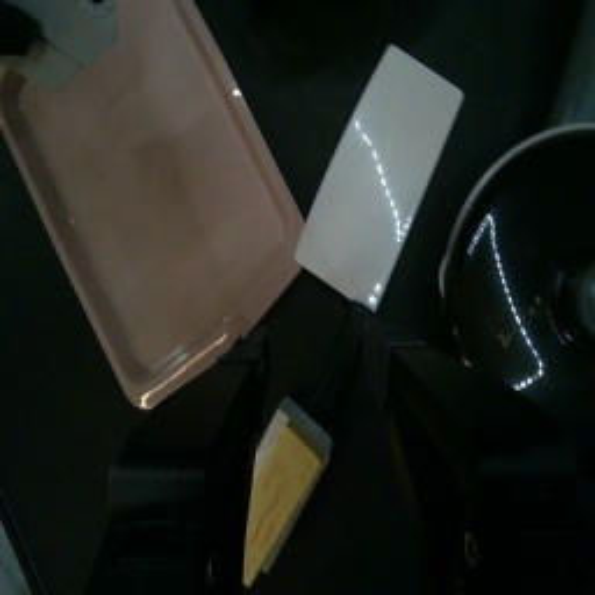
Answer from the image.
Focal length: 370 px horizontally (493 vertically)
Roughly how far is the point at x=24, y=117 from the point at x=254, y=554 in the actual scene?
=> Approximately 11.5 in.
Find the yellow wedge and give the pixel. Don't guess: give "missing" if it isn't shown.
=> x=277, y=493
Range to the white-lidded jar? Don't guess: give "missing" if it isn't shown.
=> missing
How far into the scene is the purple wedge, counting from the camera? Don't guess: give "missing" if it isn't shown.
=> missing
